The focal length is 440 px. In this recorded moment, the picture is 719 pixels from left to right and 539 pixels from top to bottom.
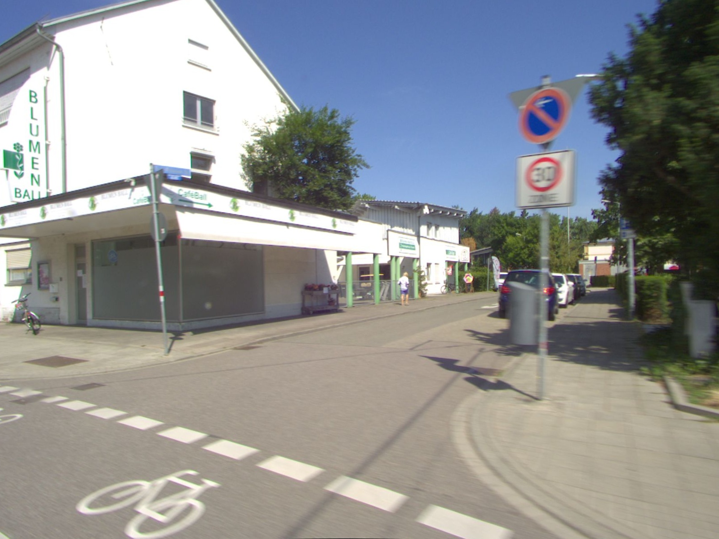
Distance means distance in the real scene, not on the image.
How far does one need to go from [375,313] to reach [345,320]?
7.66 feet

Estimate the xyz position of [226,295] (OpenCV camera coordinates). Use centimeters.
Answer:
(-438, 82, 1432)

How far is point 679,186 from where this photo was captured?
16.8 ft

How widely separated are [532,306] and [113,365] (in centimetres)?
1185

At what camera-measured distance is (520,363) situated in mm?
7099

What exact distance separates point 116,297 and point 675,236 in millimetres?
14090

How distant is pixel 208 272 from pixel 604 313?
12.6m

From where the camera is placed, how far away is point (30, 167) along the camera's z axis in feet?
50.3

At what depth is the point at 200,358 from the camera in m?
8.59

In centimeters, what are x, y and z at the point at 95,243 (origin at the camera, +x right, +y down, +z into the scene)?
(-1000, -94, 1641)

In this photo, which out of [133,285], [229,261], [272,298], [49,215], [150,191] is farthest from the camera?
[272,298]

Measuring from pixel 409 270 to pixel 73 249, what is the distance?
1889 centimetres

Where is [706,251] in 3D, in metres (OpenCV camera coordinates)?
(3.98, -0.20, 5.23)

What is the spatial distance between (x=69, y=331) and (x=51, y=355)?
4.29m

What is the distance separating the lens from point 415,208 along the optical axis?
3125 centimetres

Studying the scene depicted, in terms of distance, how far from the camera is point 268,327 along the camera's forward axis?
13.1m

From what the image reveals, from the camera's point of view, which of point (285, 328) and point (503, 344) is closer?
point (503, 344)

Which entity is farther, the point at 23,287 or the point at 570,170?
the point at 23,287

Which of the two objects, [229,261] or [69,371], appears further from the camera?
[229,261]

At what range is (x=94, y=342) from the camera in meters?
10.5

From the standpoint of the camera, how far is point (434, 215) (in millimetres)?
36187

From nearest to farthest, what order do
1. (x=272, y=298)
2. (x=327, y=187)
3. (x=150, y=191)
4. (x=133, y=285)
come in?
(x=150, y=191)
(x=133, y=285)
(x=272, y=298)
(x=327, y=187)

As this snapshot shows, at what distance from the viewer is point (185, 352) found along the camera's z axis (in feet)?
30.7
